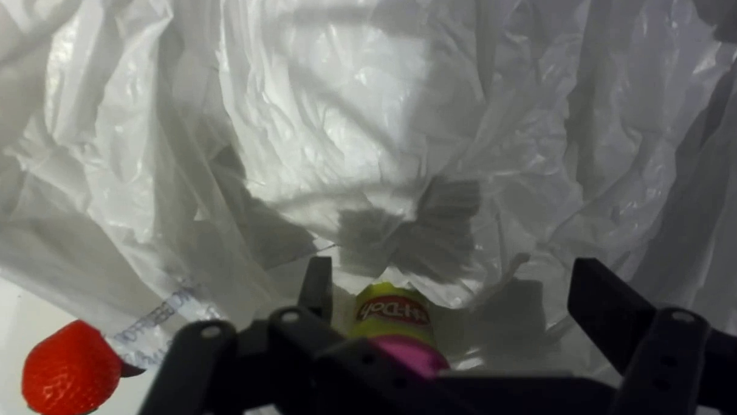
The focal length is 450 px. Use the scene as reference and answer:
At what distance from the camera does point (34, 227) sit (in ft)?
0.448

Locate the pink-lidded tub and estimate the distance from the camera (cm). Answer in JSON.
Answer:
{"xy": [400, 325], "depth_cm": 17.8}

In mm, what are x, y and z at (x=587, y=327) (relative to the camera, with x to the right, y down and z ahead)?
(72, 40, 147)

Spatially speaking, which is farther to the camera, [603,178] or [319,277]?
[603,178]

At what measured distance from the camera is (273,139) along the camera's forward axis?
182 mm

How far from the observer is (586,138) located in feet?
0.584

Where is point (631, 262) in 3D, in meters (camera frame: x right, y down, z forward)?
(0.114, 0.024, 0.194)

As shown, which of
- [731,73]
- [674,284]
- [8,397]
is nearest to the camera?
[731,73]

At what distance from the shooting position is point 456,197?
0.630ft

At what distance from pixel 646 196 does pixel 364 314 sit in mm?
126

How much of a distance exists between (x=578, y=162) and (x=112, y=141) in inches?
6.78

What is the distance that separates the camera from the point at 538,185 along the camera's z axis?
184 mm

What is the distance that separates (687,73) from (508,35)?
67mm

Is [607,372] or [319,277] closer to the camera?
[319,277]

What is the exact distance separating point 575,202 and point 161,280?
6.38 inches

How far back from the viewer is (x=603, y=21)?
0.161 m

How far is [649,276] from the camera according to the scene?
0.637ft

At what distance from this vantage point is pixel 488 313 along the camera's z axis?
0.214m
